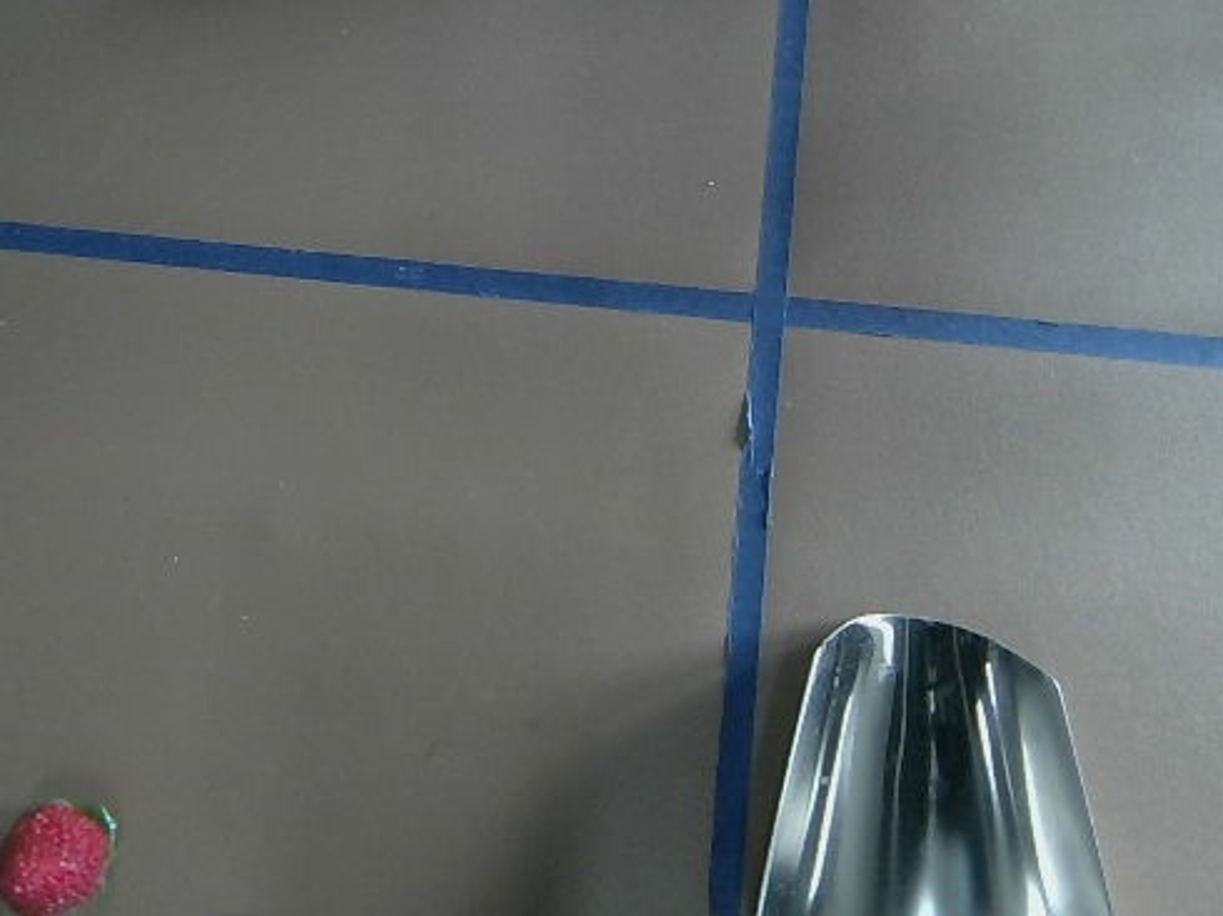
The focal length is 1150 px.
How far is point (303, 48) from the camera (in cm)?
40.7
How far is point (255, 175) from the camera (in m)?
0.398
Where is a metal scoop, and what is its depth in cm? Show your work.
Position in the image: (932, 802)
Edge pixels: (787, 766), (1076, 766)
Size in the image = 1076 - 787 = 289 px
True size ≈ 8.1 cm
Distance from the camera = focal length × true size / size in the image = 1150 × 8.1 / 289 = 32.2 cm
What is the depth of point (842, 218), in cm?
38.1
